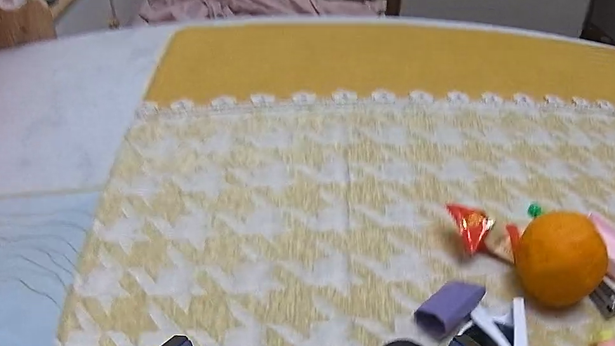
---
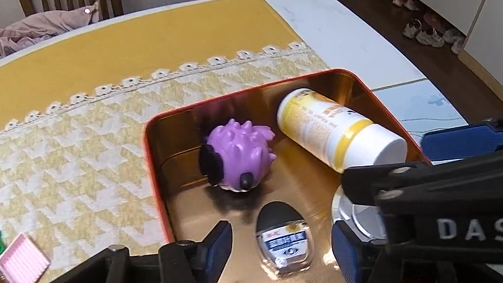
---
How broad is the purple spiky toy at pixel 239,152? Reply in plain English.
roughly 2.1 inches
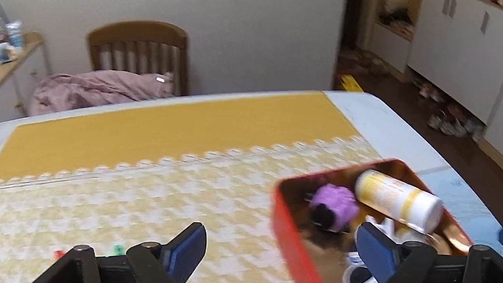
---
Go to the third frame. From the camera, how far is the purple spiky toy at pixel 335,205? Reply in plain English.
Around 13.3 inches.
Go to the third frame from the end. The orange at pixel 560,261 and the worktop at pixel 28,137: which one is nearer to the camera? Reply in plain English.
The closer one is the orange.
